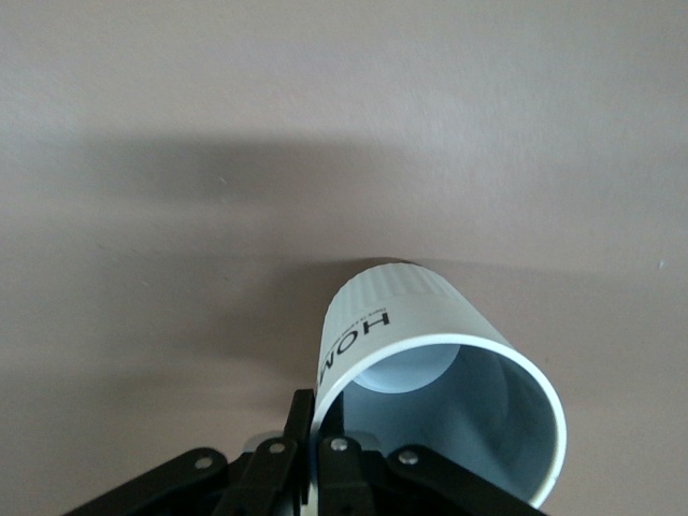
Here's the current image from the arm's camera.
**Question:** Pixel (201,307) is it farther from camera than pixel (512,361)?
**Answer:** yes

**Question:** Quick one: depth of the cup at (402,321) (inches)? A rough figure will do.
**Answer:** 5 inches

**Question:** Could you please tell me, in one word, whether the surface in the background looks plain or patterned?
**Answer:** Plain

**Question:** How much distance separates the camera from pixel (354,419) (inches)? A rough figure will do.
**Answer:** 8 inches

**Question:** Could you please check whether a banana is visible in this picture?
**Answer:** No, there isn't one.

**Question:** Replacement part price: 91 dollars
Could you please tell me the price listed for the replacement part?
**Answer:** The replacement part is listed at 91 dollars.

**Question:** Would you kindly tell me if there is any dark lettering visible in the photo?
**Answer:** Yes, there is.

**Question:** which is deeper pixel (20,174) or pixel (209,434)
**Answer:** pixel (209,434)

